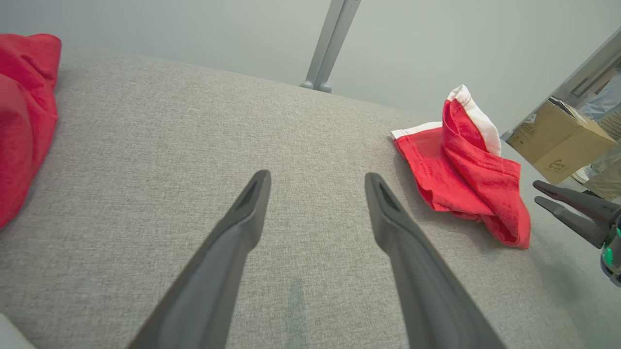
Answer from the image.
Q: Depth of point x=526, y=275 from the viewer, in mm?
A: It's roughly 237 mm from the lens.
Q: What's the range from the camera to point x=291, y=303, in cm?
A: Its depth is about 14.8 cm.
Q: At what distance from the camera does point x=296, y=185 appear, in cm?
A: 21.1 cm from the camera.
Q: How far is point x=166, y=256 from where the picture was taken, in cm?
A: 14.2 cm or so.
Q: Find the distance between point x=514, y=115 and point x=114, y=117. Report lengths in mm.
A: approx 1246 mm
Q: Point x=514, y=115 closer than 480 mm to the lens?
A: no
